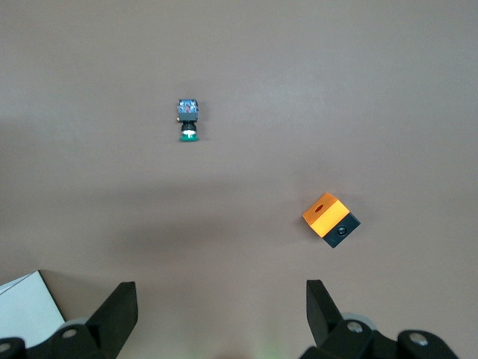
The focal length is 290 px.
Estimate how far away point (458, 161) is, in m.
0.593
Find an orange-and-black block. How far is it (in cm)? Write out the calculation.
Position in the image: (331, 220)
Edges: (314, 202), (346, 235)
Size in the image = √((346 - 314)² + (235 - 202)²) = 46 px
Actual size ≈ 9.2 cm
Distance = focal length · actual size / size in the image = 290 · 9.2 / 46 = 58.0 cm
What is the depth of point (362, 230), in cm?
62.0
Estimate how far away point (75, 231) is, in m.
0.618
